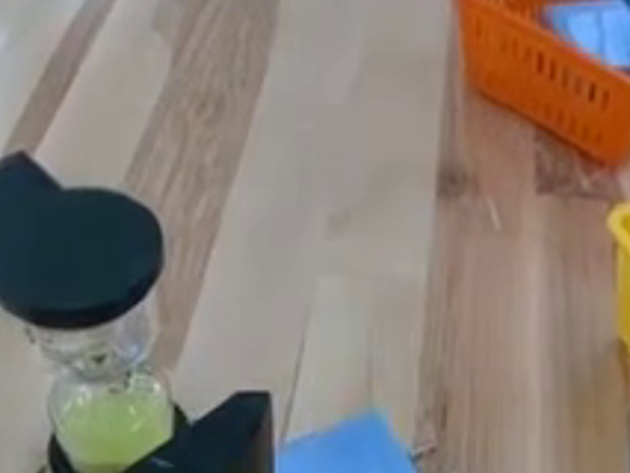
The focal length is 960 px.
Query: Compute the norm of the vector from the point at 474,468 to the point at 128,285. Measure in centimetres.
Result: approximately 14.2 centimetres
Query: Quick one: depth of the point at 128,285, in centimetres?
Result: approximately 24.5 centimetres
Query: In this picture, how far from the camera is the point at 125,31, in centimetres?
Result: approximately 49.9 centimetres
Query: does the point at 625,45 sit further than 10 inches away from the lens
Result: yes
